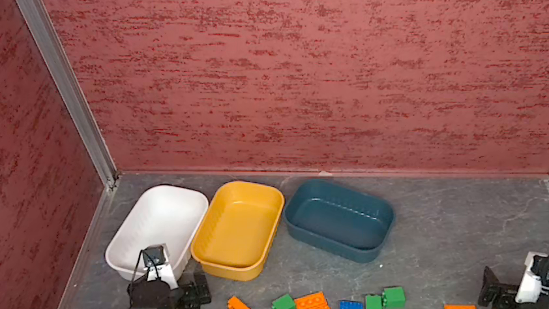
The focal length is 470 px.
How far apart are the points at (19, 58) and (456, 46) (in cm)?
86.5
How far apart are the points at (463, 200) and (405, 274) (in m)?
0.285
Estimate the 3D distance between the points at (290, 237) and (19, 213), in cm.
54.9
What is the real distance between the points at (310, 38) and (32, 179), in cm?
62.7
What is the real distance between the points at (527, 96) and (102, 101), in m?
0.984
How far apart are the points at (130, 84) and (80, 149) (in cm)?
22.6
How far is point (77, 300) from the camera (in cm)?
103.4
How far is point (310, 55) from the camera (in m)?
0.996
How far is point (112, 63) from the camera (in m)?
1.026
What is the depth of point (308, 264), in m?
1.069
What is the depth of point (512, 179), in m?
1.234
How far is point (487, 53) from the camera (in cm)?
99.2
